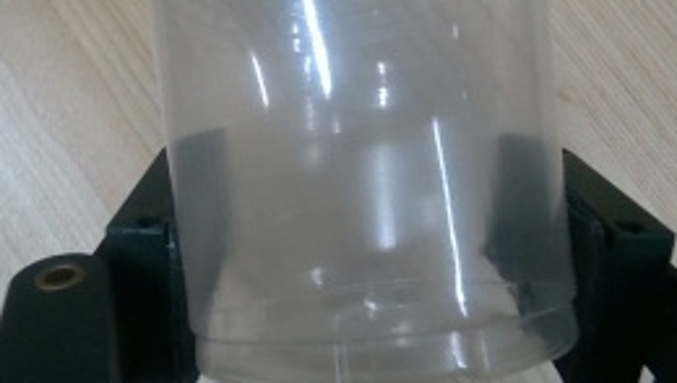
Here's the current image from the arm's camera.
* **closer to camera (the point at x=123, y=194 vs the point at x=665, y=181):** The point at x=123, y=194.
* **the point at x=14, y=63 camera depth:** 16.4 cm.
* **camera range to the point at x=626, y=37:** 19.5 cm.
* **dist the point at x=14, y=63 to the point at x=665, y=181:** 20.9 cm.
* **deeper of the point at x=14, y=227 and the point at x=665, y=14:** The point at x=665, y=14.
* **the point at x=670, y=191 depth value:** 19.0 cm.
